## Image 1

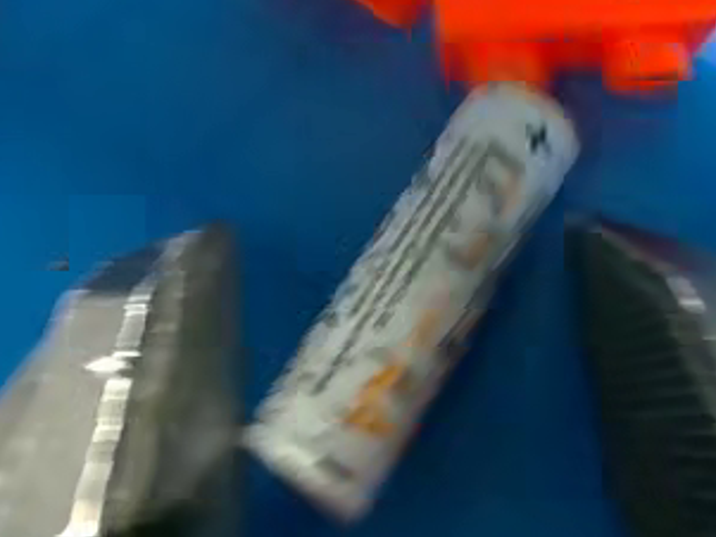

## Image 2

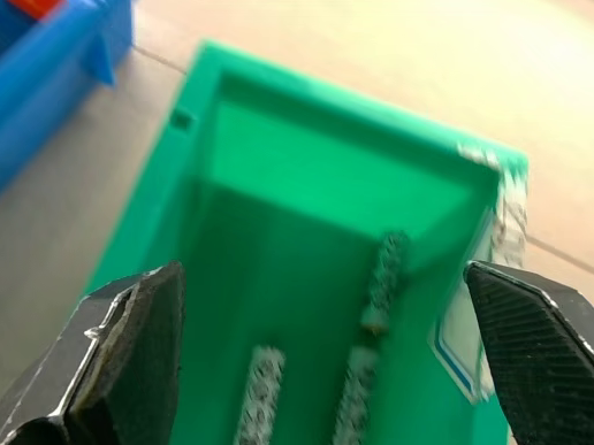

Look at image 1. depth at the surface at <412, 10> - 11.9 centimetres.
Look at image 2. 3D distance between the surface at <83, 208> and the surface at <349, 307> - 12.5 centimetres.
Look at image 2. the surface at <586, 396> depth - 6.4 centimetres.
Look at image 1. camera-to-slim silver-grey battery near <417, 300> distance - 9.8 centimetres.
